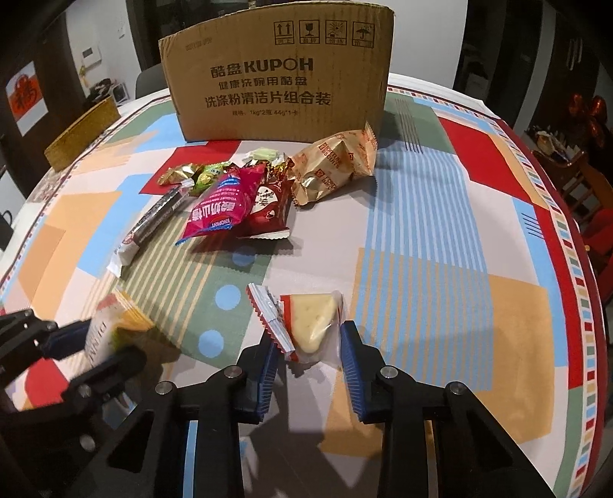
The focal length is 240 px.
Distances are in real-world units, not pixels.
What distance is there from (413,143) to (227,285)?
0.827 feet

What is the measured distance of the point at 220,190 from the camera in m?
0.145

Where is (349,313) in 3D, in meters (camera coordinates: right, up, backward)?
(0.023, -0.028, -0.133)

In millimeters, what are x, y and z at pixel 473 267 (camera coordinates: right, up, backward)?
(122, -3, -145)

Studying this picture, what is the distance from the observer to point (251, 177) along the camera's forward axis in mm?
159

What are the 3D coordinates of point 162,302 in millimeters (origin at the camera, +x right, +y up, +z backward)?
(-101, -27, -139)

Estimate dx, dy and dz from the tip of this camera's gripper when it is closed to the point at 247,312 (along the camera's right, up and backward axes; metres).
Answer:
(-0.038, 0.007, -0.006)

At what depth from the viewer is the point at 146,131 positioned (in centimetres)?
31.2

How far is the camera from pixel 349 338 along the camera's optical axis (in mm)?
103

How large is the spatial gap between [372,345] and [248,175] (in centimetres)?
13.8

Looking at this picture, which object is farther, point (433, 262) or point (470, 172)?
point (470, 172)

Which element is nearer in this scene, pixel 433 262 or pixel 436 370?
pixel 436 370

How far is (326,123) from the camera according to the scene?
0.198m

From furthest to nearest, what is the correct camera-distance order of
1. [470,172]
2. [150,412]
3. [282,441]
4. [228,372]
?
[470,172] > [282,441] > [228,372] > [150,412]

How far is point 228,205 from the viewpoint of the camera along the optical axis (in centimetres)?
13.8

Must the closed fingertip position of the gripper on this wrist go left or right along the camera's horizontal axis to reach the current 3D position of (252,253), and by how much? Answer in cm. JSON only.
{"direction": "left", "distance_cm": 4.0}

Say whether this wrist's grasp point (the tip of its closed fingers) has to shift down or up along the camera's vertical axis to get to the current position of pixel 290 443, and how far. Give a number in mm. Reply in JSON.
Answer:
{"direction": "down", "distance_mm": 56}

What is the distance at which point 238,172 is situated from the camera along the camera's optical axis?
15.4 cm

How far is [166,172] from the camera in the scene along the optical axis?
0.214 metres

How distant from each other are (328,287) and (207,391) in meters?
0.094

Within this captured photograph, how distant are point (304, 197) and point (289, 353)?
0.115 metres

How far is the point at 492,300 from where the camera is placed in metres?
0.130

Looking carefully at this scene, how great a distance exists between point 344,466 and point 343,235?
145 millimetres

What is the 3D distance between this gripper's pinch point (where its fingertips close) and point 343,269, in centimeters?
4.3

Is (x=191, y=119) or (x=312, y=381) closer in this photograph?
(x=312, y=381)

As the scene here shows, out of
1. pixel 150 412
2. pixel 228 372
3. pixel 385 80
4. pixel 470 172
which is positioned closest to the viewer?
pixel 150 412

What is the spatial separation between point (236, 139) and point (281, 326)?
0.225 m
